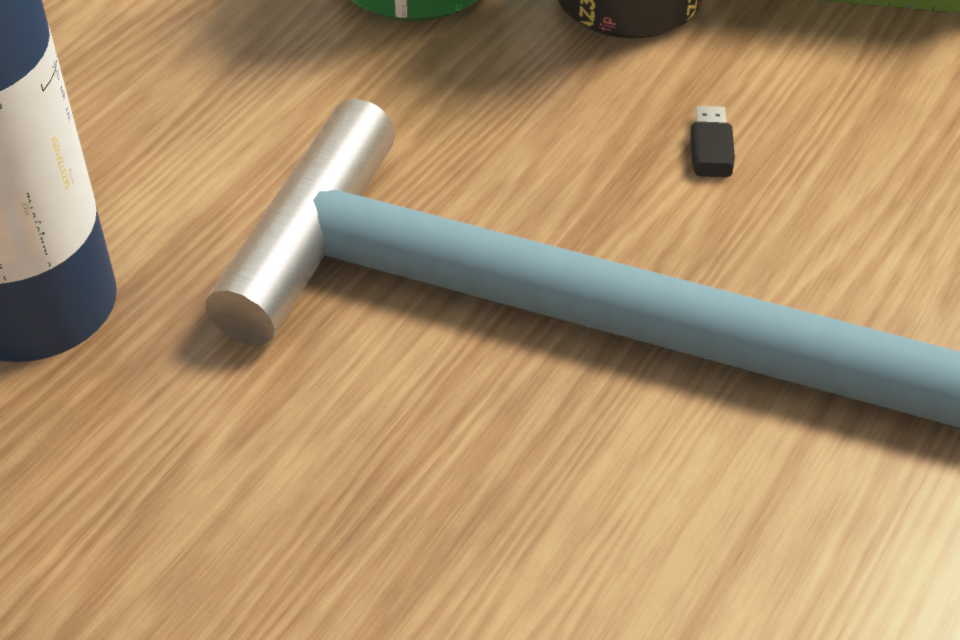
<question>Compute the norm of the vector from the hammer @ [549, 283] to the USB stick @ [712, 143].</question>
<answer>around 11.3 cm</answer>
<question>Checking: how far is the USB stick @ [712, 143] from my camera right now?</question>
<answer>around 58.7 cm</answer>
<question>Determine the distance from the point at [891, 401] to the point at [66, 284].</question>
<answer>around 28.2 cm</answer>
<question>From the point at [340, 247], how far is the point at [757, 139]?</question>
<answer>around 18.2 cm</answer>
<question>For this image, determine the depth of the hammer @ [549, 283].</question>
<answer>around 51.7 cm</answer>
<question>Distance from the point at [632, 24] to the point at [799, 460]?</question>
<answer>around 22.9 cm</answer>
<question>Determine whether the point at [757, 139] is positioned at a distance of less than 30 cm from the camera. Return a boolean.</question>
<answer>false</answer>
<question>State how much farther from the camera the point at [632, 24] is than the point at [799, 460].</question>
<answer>around 14.4 cm</answer>
